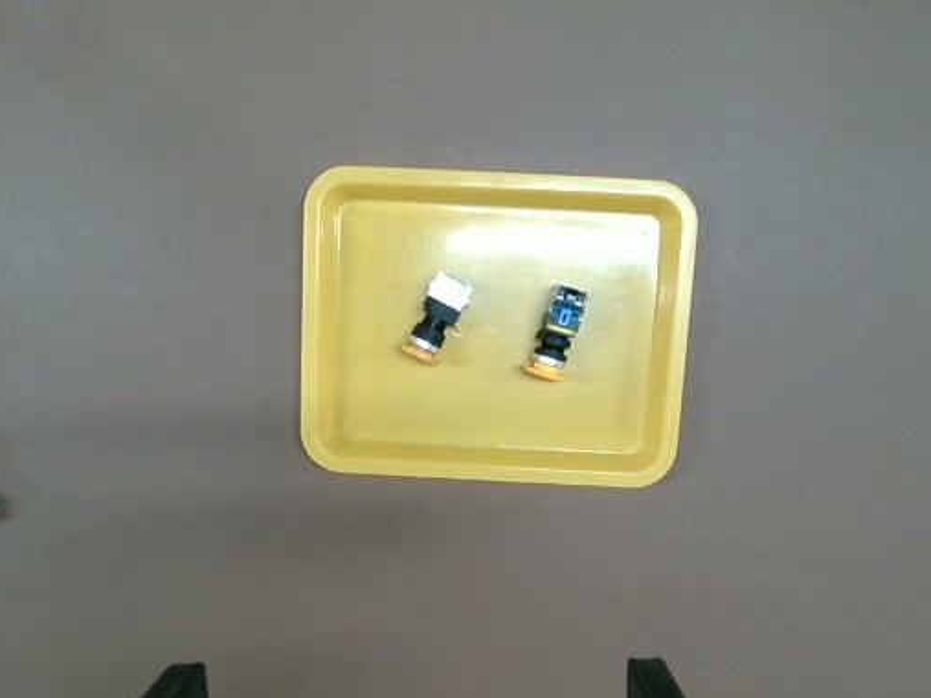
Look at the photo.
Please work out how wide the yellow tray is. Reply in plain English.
Roughly 335 millimetres.

